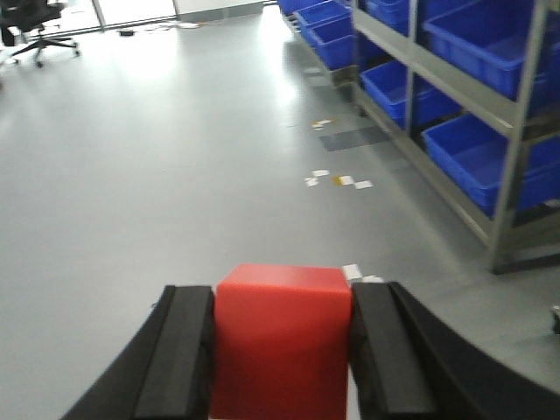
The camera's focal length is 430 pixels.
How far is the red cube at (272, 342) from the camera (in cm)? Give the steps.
Real size ~ 3.2 cm
Edge pixels: (216, 341), (347, 345)
Size in the image = sqrt((347 - 216)**2 + (345 - 341)**2) = 131 px
Distance from the camera = focal length * real size / size in the image = 430 * 3.2 / 131 = 10.5 cm
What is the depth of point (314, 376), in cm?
10.8
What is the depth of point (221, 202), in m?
1.92
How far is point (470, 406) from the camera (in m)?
0.07
